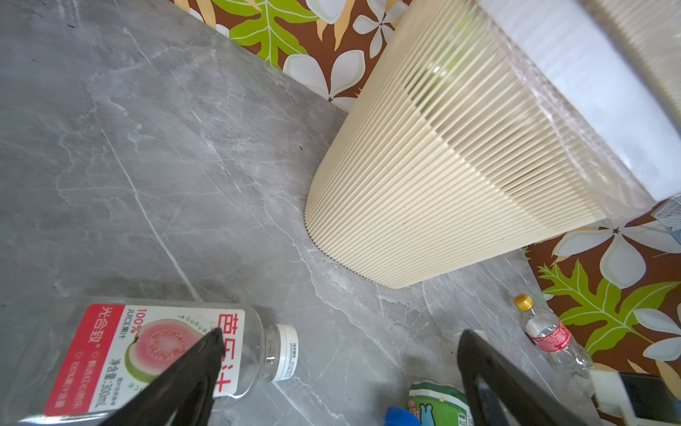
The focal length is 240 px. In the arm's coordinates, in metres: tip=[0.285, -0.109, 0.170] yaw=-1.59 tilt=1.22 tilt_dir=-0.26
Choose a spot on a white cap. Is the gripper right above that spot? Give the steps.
White cap: pixel (287, 332)
Spot straight below the gripper: (250, 377)
Error right in the image: about 0.024 m
Error up in the image: about 0.032 m
Image right, in the arm's axes = (cos(yaw), sin(yaw)) = (cos(-1.59), sin(-1.59)) = (-0.019, -1.000)
Image up, in the arm's axes = (-sin(yaw), cos(yaw)) = (1.000, -0.019)
Move = error right * image right + error up * image up = 0.024 * (-0.019, -1.000) + 0.032 * (1.000, -0.019) = (0.032, -0.025) m
Goal = tip + move = (0.285, -0.109) + (0.032, -0.025) = (0.317, -0.134) m
Distance to move = sqrt(0.032^2 + (-0.025)^2) = 0.041 m
Lined up (within 0.02 m)? 0.041 >= 0.02, so no
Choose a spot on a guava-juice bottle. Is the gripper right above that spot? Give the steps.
Guava-juice bottle: pixel (103, 345)
Spot straight below the gripper: (250, 377)
Error right in the image: about -0.088 m
Error up in the image: about 0.010 m
Image right, in the arm's axes = (cos(yaw), sin(yaw)) = (cos(-1.59), sin(-1.59)) = (-0.019, -1.000)
Image up, in the arm's axes = (-sin(yaw), cos(yaw)) = (1.000, -0.019)
Move = error right * image right + error up * image up = -0.088 * (-0.019, -1.000) + 0.010 * (1.000, -0.019) = (0.012, 0.088) m
Goal = tip + move = (0.285, -0.109) + (0.012, 0.088) = (0.297, -0.021) m
Distance to move = sqrt(0.012^2 + 0.088^2) = 0.089 m
Lined up (within 0.02 m)? 0.089 >= 0.02, so no
